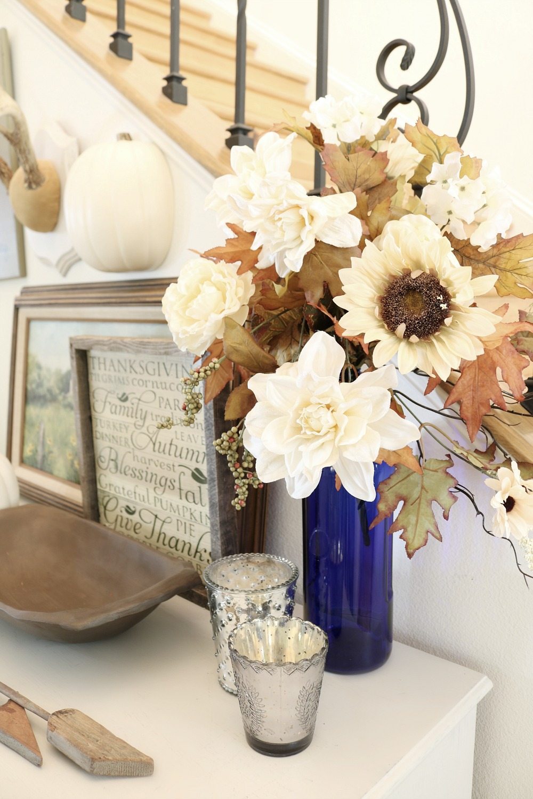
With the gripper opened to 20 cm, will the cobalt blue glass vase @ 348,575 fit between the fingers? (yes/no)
Yes

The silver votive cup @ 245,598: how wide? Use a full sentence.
The silver votive cup @ 245,598 measures 9.0 cm across.

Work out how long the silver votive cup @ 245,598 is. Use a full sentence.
A ruler laid along the silver votive cup @ 245,598 would read about 12.6 cm.

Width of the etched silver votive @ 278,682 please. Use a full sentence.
The estimated width of the etched silver votive @ 278,682 is 7.0 cm.

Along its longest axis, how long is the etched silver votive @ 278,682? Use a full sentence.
At full length, the etched silver votive @ 278,682 measures close to 11.4 cm.

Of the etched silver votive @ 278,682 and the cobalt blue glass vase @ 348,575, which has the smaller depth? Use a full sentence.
In the comparison between the etched silver votive @ 278,682 and the cobalt blue glass vase @ 348,575, the closer to the camera is the etched silver votive.

